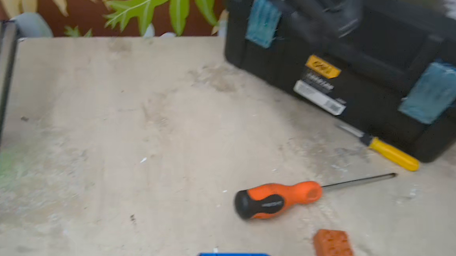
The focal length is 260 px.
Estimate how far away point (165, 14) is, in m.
0.549
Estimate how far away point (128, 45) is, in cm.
47.8
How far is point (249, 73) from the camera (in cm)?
49.3
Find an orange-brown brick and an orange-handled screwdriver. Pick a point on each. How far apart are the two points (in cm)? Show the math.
Orange-brown brick: pixel (334, 255), depth ≈ 26.0 cm
Orange-handled screwdriver: pixel (264, 201), depth ≈ 27.6 cm
Gap across the image ≈ 8.2 cm
Depth gap = 27.6 − 26.0 = 1.6 cm
Straight-line distance = √(gap across the image² + depth gap²) = √(8.2² + 1.6²) = 8.4 cm
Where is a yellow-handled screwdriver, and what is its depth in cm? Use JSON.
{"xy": [392, 153], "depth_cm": 39.9}
